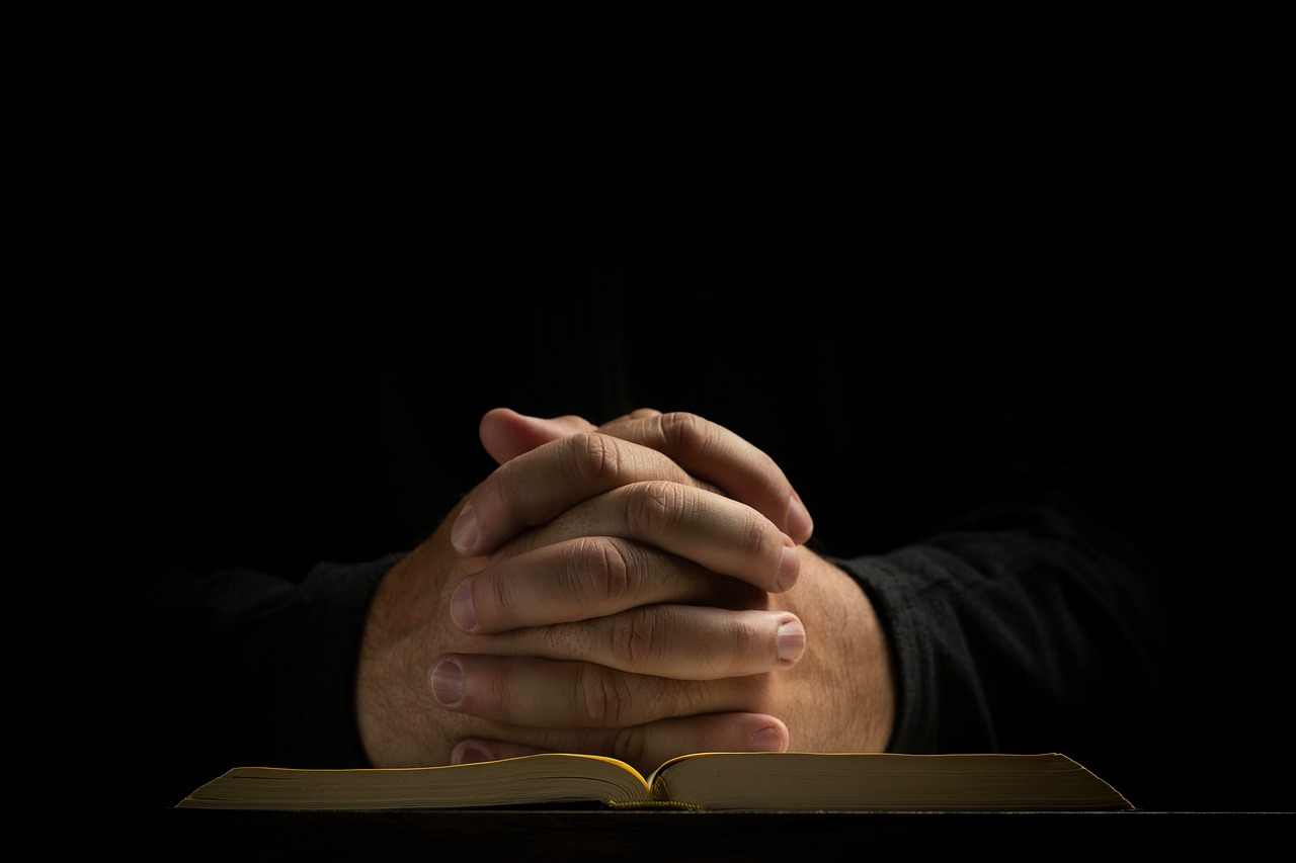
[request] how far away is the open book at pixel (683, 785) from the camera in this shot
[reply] 0.345 m.
